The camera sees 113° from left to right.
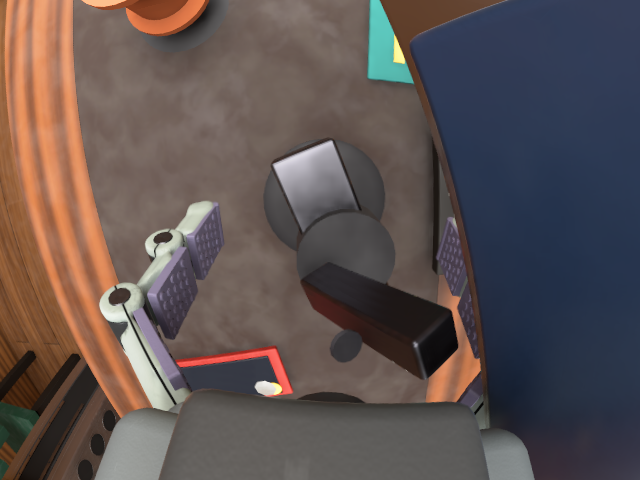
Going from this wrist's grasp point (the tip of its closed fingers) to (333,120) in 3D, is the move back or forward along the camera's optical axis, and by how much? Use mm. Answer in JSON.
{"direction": "forward", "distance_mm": 130}

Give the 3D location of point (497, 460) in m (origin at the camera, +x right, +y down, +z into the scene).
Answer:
(0.029, 0.036, 0.039)

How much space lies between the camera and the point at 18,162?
25.8 centimetres

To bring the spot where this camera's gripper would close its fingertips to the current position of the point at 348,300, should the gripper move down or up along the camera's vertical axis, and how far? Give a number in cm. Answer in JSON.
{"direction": "down", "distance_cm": 2.5}

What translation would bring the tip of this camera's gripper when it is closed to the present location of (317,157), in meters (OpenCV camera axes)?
(-0.006, -0.037, 0.014)

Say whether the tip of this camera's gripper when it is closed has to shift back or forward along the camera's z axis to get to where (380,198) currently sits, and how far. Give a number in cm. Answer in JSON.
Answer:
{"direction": "forward", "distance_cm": 15.3}

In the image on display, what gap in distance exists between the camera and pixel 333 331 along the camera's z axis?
34.5 centimetres

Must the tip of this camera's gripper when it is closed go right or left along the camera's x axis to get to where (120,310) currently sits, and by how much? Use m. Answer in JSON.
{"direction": "left", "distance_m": 0.063}

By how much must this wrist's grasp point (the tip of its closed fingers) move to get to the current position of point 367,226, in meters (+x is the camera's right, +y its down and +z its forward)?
(0.018, -0.004, 0.020)

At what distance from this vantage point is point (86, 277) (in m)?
0.313

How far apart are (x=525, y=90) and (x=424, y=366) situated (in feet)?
0.269

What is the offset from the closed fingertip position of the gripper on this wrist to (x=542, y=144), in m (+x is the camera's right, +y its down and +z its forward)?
(0.017, -0.006, -0.114)

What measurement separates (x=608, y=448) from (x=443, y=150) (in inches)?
2.16

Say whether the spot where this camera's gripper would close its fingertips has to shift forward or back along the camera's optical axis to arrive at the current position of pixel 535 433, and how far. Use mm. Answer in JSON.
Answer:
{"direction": "back", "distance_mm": 95}

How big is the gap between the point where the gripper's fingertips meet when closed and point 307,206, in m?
0.028

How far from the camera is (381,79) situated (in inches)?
10.04

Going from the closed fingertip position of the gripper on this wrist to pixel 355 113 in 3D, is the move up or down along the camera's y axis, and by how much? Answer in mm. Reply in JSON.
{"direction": "up", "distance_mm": 108}

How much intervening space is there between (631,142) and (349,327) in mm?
112

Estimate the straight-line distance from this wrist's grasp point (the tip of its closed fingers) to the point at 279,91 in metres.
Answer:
0.176

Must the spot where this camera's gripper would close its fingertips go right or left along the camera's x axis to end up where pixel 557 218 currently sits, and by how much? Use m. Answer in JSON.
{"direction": "right", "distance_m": 0.020}
